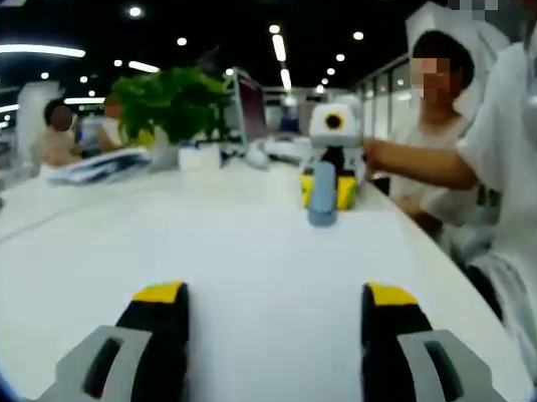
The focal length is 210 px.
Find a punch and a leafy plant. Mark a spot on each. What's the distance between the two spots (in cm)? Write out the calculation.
Punch: at (322, 203), depth ≈ 19.4 cm
Leafy plant: at (173, 105), depth ≈ 40.2 cm
Gap in the image plane ≈ 33.9 cm
Depth gap = 40.2 − 19.4 = 20.8 cm
Distance = √(gap in the image plane² + depth gap²) = √(33.9² + 20.8²) = 39.8 cm
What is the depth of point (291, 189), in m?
0.329
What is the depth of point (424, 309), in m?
0.096
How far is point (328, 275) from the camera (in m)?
0.139
